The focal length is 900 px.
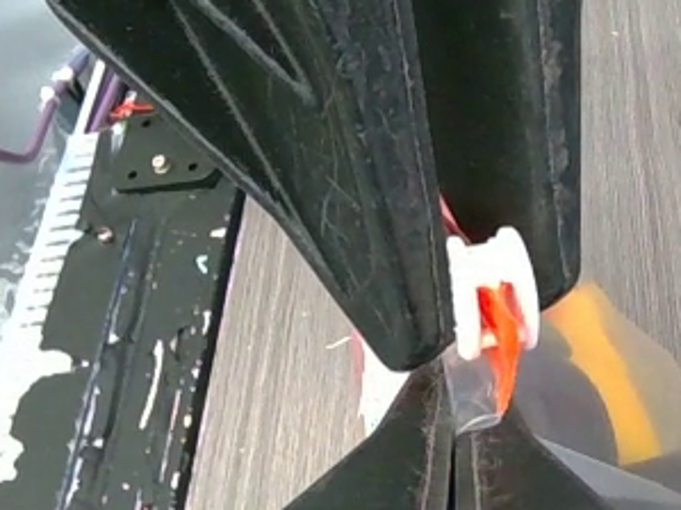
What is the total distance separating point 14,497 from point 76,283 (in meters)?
0.13

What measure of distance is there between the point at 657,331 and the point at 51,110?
0.43 metres

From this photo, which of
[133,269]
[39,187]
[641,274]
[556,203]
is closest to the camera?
[556,203]

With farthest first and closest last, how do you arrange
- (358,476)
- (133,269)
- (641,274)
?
(133,269), (641,274), (358,476)

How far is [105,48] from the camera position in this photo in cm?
13.0

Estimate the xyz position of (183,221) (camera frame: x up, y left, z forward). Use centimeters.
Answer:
(1.9, 8.9, 53.8)

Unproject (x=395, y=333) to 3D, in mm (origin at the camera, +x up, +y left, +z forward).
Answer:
(-10, -7, 115)

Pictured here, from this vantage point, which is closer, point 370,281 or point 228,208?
point 370,281

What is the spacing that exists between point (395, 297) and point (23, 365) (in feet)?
1.47

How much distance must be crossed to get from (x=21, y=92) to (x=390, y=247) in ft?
2.00

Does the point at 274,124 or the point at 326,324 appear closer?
the point at 274,124

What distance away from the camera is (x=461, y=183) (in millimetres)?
131

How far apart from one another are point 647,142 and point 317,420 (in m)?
0.22

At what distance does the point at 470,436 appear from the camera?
4.20 inches

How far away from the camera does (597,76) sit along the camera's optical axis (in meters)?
0.49

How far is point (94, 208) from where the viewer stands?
568mm

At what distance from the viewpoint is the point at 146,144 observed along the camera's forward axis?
57.6 centimetres

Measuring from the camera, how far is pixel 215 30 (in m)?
0.12

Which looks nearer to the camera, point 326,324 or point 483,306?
point 483,306

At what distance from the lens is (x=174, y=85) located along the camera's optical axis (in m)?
0.13

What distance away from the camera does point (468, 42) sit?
0.390 ft

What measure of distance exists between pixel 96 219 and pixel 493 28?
1.567 ft

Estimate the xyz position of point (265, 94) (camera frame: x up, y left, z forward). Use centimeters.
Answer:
(2.1, 0.9, 11.9)
